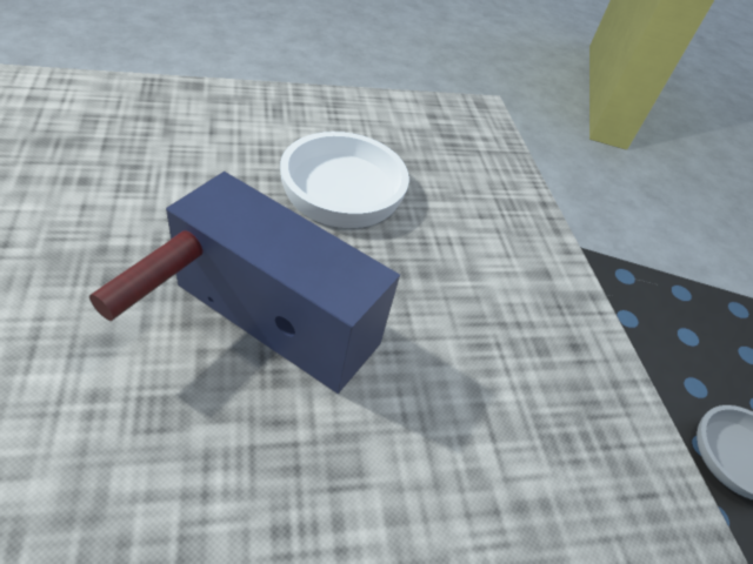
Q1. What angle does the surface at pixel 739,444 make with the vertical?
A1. Approx. 90°.

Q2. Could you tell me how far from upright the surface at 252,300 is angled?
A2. Approx. 0°.

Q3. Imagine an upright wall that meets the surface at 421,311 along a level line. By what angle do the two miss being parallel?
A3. Approx. 90°.

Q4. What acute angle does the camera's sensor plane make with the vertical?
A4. Approx. 48°.

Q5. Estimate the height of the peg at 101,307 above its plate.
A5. Approx. 0.05 meters.

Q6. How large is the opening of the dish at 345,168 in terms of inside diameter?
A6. Approx. 0.07 meters.

